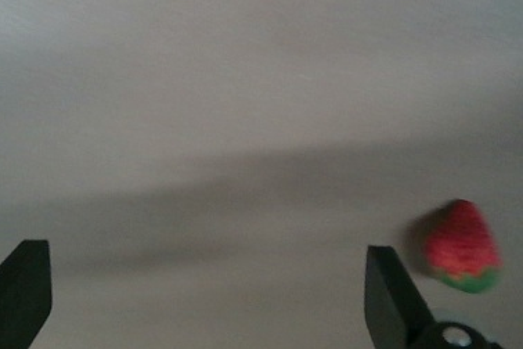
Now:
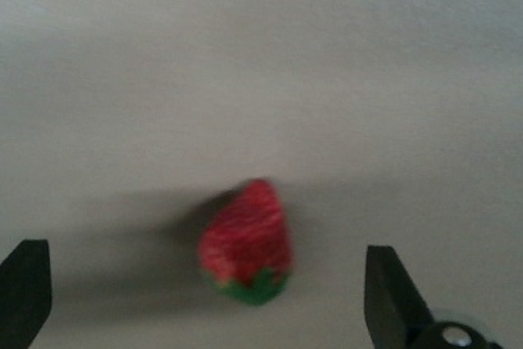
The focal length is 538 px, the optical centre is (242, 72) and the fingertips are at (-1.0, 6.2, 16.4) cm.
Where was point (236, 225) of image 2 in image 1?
[458, 233]
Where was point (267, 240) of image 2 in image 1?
[484, 245]
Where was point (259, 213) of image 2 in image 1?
[473, 225]
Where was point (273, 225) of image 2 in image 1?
[488, 233]
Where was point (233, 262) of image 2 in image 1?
[464, 262]
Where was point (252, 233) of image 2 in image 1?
[473, 240]
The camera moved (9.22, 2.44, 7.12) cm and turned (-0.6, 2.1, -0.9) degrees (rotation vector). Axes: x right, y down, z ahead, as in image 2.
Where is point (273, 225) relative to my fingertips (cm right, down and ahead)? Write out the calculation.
In image 1: (488, 233)
Lens distortion: small
Without the rotation = (488, 233) rotated by (0.6, -2.1, 0.9) degrees = (461, 228)
Disparity in x = 461 − 273 = 188 px
Pixels from centre = 461 − 242 = 219 px
Depth = (focal length × move right − pixels from centre × move ahead) ÷ disparity = (538 × 9.22 − 219 × 7.12) ÷ 188 = (4960.36 − 1559.28) ÷ 188 = 3401.08 ÷ 188 = 18.1 cm
Right of the camera = (x − centre x) × depth ÷ focal length = (273 − 242) × 18.1 ÷ 538 = 1.0 cm
Down from the camera = (y − centre y) × depth ÷ focal length = (225 − 72) × 18.1 ÷ 538 = 5.1 cm
From the fingertips = (right, down, depth) − fingertips = (1.0, 5.1, 18.1) − (-1.0, 6.2, 16.4) = (2.0, -1.1, 1.7) cm
Between the fingers? no
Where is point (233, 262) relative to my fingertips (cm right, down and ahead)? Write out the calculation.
In image 1: (464, 262)
Lens distortion: small
Without the rotation = (464, 262) rotated by (0.6, -2.1, 0.9) degrees = (438, 256)
Disparity in x = 438 − 233 = 205 px
Pixels from centre = 438 − 242 = 196 px
Depth = (focal length × move right − pixels from centre × move ahead) ÷ disparity = (538 × 9.22 − 196 × 7.12) ÷ 205 = (4960.36 − 1395.52) ÷ 205 = 3564.84 ÷ 205 = 17.4 cm
Right of the camera = (x − centre x) × depth ÷ focal length = (233 − 242) × 17.4 ÷ 538 = -0.3 cm
Down from the camera = (y − centre y) × depth ÷ focal length = (262 − 72) × 17.4 ÷ 538 = 6.1 cm
From the fingertips = (right, down, depth) − fingertips = (-0.3, 6.1, 17.4) − (-1.0, 6.2, 16.4) = (0.7, -0.1, 1.0) cm
Between the fingers? maybe
